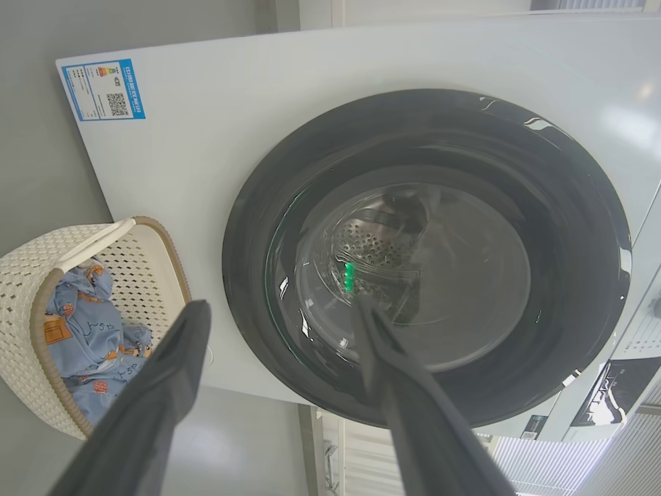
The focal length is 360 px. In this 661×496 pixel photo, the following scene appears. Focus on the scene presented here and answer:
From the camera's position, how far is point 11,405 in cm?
38.4

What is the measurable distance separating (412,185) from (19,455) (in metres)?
0.605

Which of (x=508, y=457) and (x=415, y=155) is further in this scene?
(x=508, y=457)

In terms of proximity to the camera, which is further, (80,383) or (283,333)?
(283,333)

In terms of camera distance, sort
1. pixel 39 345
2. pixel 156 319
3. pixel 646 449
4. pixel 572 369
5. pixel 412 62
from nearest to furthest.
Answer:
pixel 39 345 → pixel 412 62 → pixel 572 369 → pixel 156 319 → pixel 646 449

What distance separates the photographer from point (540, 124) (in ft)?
1.170

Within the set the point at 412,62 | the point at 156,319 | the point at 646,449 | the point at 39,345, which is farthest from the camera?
the point at 646,449

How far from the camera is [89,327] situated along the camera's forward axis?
0.392 m

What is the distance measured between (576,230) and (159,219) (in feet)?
1.696

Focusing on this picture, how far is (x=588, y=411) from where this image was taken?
565 millimetres

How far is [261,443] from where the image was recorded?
1.361 metres

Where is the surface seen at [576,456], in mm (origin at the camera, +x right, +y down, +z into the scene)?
(1285, 1091, 1895)

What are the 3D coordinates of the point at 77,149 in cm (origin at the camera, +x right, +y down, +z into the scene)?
(-36.0, -14.2, 48.0)

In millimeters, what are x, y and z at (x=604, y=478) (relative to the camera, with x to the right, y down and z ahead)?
(1466, 1230, 1925)

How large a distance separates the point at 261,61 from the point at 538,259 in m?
0.383

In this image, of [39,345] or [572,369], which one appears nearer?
[39,345]

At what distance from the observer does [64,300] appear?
396 mm

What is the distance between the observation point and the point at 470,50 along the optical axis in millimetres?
360

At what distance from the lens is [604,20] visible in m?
0.335

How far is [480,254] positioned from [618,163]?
6.47 inches

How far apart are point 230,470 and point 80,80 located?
3.695 feet

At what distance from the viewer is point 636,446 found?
1.796 m

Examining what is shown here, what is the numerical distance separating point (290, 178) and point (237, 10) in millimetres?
750
